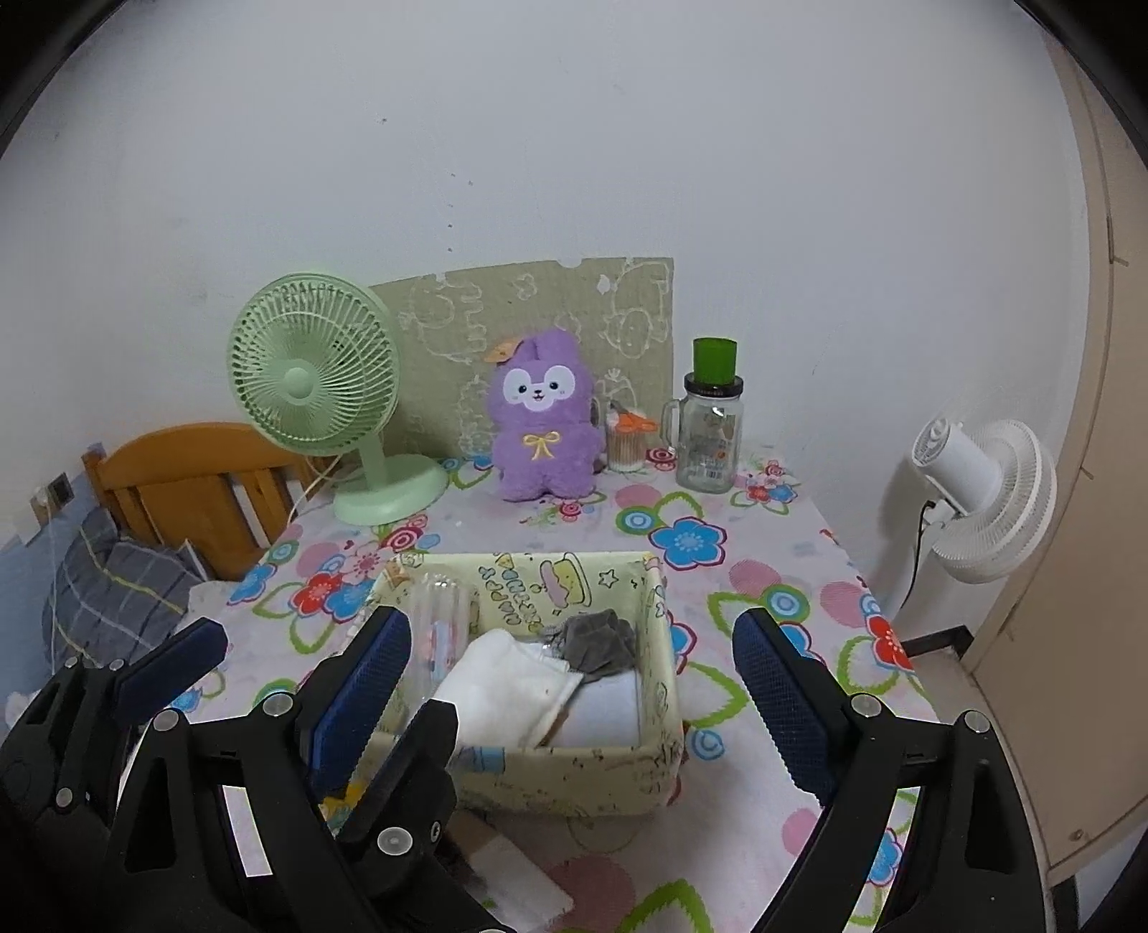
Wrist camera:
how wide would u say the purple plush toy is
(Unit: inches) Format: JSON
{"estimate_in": 4.9}
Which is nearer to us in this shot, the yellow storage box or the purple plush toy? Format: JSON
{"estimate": "yellow storage box"}
